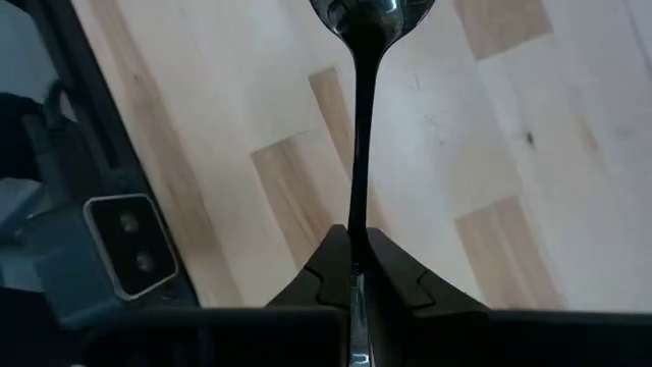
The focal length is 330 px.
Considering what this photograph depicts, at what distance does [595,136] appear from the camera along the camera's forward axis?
0.587 feet

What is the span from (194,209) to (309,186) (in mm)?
61

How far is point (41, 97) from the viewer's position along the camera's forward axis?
167 millimetres

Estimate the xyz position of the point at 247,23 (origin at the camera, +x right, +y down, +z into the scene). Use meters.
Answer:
(-0.041, -0.084, 0.171)

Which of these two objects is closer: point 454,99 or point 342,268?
point 342,268

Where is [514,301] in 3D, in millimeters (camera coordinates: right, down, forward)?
(103, 63, 179)

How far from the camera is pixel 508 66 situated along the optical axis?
0.579 ft

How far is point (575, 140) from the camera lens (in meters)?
0.178

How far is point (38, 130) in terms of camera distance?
13.3 cm

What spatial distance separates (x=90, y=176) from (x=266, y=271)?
0.092 meters

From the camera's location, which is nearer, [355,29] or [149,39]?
[355,29]

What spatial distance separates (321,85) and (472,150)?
0.088m

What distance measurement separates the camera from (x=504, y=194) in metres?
0.178

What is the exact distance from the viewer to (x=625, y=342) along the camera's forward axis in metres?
0.035

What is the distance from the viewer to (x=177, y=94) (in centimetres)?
17.0

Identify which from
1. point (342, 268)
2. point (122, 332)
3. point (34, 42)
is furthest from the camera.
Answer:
point (34, 42)
